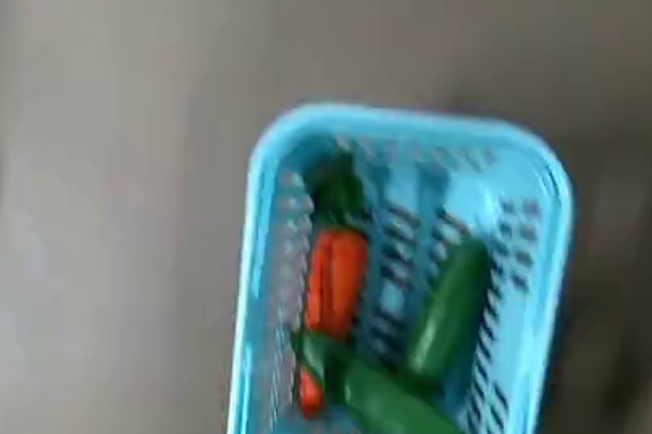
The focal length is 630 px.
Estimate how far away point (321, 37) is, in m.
0.511
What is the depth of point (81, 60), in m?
0.524
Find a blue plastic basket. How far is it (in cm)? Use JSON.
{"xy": [443, 176], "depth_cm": 52.7}
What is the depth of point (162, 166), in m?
0.537
